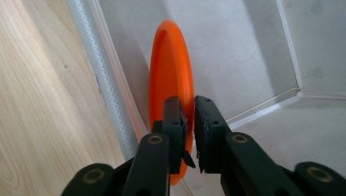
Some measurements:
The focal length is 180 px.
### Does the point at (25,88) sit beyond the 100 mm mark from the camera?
yes

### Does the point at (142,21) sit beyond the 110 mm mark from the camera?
yes

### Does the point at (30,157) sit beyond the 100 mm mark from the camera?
yes

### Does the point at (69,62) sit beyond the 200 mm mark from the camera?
yes

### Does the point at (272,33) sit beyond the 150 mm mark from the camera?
yes

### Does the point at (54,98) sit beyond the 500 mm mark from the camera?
no

